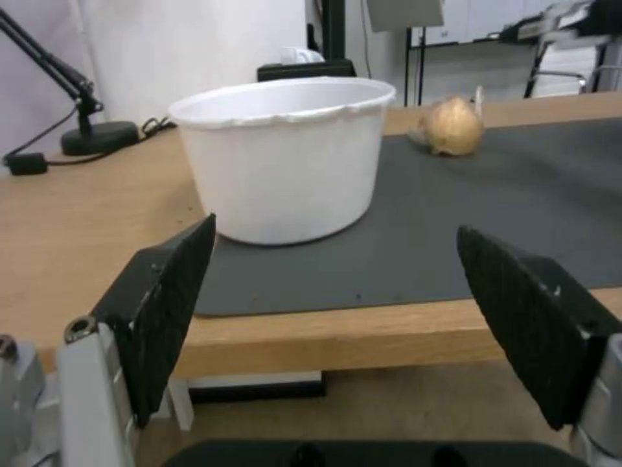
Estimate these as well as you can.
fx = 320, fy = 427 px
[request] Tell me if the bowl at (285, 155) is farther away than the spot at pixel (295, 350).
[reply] Yes.
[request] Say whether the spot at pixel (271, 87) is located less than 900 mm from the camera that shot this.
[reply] Yes.
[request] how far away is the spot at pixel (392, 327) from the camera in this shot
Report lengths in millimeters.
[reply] Around 211 mm.
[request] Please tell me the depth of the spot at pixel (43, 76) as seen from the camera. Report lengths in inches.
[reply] Around 29.9 in.
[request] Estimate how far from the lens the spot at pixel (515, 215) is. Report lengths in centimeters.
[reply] Around 31.0 cm.
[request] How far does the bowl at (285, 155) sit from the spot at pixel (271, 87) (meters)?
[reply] Around 0.210 m.
